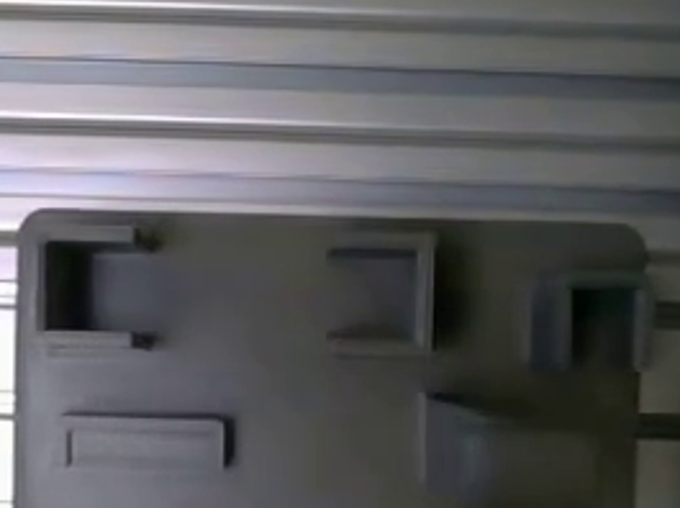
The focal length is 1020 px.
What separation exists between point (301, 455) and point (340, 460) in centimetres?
1.4

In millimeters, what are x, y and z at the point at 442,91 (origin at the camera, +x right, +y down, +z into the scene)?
(36, -56, 369)

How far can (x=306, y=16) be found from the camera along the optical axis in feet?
1.212

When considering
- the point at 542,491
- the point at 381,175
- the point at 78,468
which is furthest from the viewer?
the point at 381,175

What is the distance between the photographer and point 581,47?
1.220 feet

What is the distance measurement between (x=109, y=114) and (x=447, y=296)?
13.5 cm

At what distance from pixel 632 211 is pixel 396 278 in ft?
0.288

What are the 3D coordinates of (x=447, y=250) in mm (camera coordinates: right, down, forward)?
(37, -1, 358)

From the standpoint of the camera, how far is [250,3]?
0.369 metres

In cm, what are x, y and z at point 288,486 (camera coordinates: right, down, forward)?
(-1.8, 8.1, 34.8)

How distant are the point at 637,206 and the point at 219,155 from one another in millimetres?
149

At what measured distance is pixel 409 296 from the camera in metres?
0.330

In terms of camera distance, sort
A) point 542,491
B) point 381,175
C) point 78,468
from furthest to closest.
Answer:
point 381,175 > point 78,468 > point 542,491

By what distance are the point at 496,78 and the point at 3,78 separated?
17.4cm

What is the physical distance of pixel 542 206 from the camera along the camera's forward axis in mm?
367

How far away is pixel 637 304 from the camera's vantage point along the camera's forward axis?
0.320m

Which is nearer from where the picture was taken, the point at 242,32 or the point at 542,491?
the point at 542,491

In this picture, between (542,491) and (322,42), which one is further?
(322,42)

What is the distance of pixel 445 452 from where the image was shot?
1.001 feet

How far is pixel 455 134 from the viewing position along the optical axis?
0.368 m

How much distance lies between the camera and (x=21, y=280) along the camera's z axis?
353mm

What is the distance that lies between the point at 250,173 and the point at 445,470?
0.416 ft

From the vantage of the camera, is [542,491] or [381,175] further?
[381,175]
